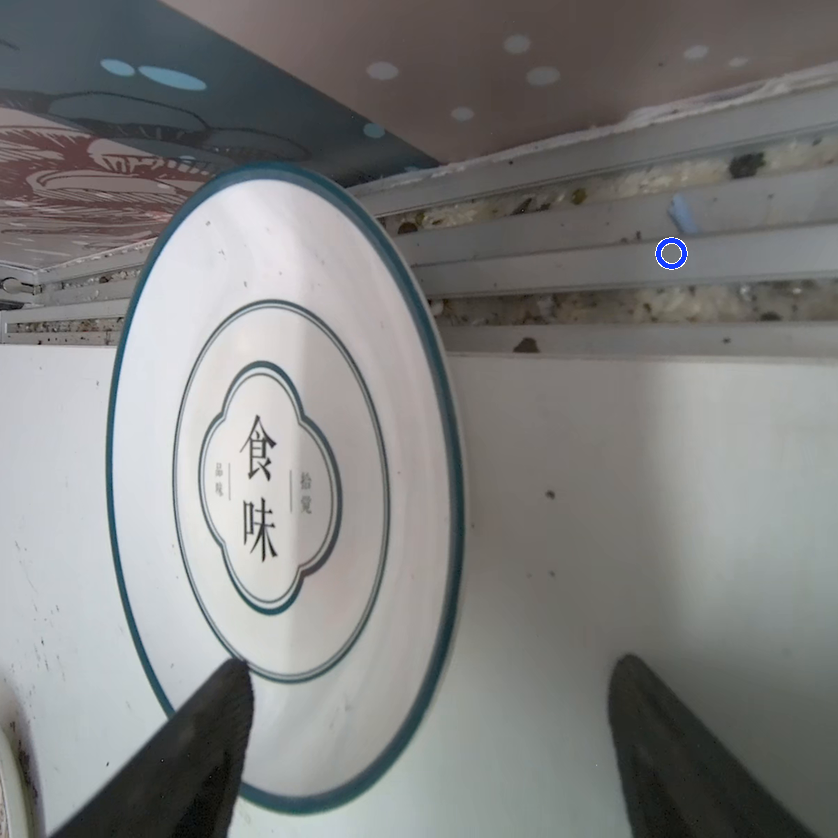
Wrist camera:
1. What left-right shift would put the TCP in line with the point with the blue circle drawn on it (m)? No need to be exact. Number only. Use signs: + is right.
0.06
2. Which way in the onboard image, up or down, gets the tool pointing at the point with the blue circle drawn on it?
up
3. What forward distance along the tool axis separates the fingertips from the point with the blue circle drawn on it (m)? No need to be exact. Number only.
0.05
